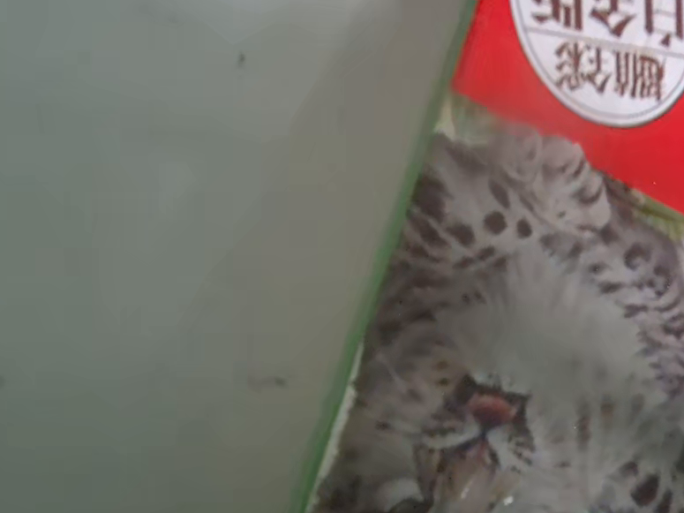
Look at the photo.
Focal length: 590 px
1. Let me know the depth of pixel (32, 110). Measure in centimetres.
It's about 10 cm away.
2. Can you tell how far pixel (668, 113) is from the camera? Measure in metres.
Roughly 0.09 m.
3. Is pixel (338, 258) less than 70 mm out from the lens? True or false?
False.
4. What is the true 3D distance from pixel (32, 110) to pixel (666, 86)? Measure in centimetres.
Around 9 cm.
